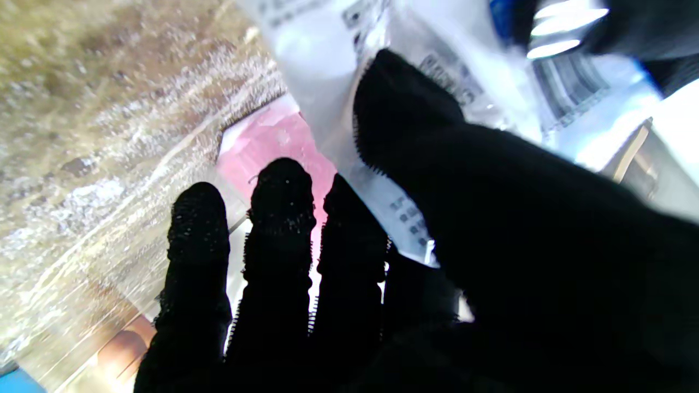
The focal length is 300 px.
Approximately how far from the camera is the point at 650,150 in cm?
85.2

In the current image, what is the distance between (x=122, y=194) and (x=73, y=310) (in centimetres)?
13.4

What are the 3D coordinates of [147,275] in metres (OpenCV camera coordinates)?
(-0.189, 0.079, 0.292)

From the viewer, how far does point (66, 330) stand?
0.219 meters

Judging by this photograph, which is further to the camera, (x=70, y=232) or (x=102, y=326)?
(x=102, y=326)

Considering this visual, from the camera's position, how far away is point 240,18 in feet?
0.336

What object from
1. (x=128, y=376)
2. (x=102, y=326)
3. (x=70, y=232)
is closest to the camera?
(x=70, y=232)

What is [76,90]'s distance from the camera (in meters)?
0.076

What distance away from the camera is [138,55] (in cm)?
8.2

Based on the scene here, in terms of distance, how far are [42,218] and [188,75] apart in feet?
0.235

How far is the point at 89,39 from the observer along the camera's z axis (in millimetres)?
68

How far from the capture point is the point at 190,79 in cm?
10.7

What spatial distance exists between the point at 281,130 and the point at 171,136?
6.5 centimetres

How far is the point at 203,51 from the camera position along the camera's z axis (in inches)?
3.98

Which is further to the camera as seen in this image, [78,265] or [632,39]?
[78,265]

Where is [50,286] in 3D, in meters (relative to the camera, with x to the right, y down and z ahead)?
(-0.145, 0.046, 0.147)

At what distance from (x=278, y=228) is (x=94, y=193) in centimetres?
8.1

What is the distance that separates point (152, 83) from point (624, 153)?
44.49 inches

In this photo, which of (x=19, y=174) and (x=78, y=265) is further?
(x=78, y=265)

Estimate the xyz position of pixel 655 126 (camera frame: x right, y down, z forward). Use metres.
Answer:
(0.948, -0.205, 0.877)

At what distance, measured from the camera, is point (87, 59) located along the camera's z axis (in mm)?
71

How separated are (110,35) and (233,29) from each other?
1.69 inches

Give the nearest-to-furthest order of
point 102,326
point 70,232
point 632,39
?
1. point 632,39
2. point 70,232
3. point 102,326
